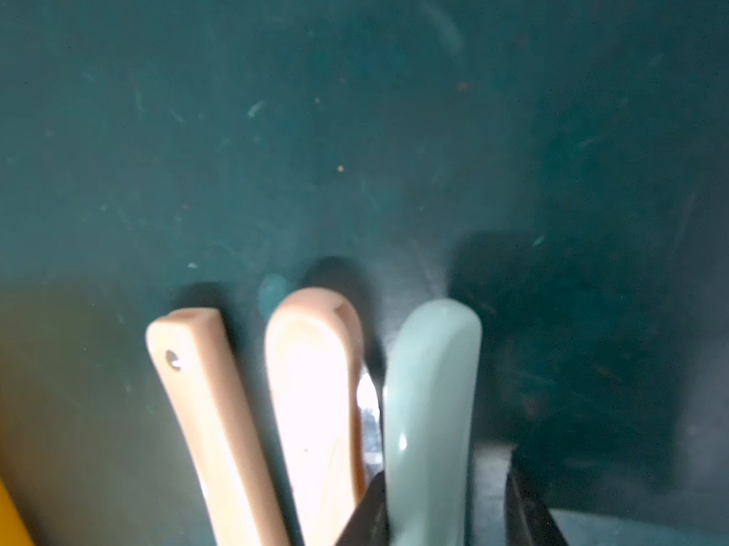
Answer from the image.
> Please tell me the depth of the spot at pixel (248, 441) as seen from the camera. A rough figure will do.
12cm.
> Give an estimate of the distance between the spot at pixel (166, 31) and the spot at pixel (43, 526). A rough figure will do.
20cm.
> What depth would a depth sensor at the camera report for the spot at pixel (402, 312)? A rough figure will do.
9cm.
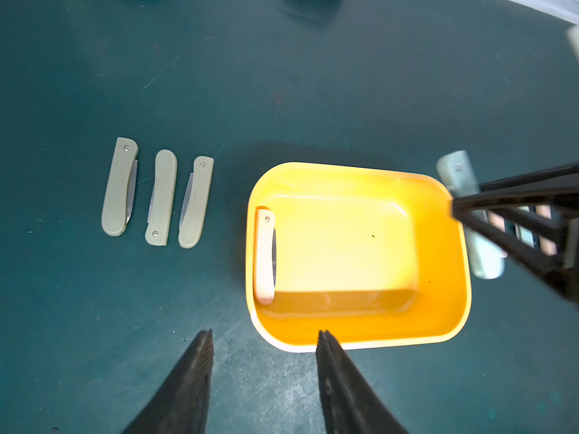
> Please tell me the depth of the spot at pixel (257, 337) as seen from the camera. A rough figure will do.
26cm.
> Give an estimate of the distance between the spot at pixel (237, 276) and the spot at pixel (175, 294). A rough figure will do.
7cm.
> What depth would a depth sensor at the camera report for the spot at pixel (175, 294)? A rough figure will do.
25cm.
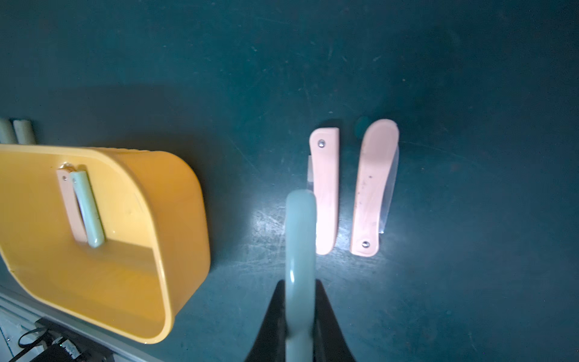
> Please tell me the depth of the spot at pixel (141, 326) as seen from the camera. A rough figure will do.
19cm.
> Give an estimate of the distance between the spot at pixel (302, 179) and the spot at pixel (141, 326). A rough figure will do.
20cm.
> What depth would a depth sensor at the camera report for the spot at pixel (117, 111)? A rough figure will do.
22cm.
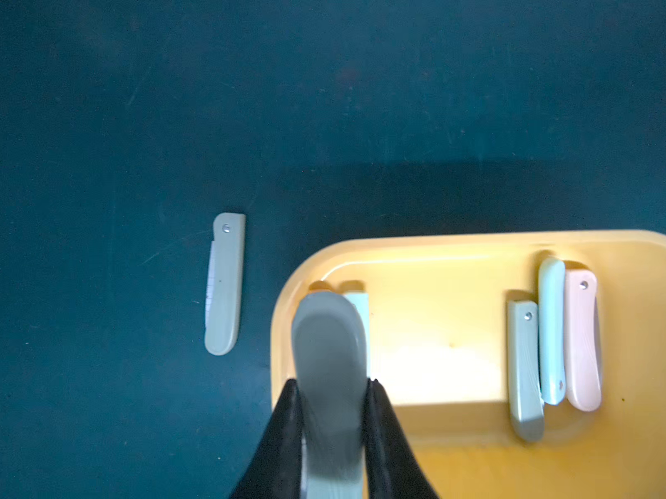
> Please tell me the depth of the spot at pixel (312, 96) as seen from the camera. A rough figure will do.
20cm.
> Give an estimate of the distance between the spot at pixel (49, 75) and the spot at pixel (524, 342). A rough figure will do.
39cm.
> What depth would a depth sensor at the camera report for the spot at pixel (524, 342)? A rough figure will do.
20cm.
